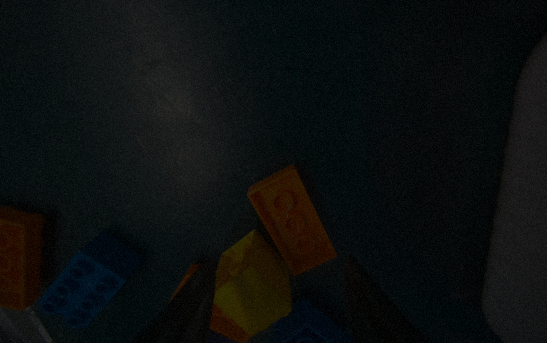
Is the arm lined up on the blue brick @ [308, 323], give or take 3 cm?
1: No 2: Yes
1: No
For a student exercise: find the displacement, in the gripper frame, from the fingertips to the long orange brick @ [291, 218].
right by 1.2 cm, up by 0.1 cm and forward by 3.1 cm
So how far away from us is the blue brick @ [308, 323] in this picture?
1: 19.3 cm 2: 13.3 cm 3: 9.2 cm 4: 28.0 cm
2: 13.3 cm
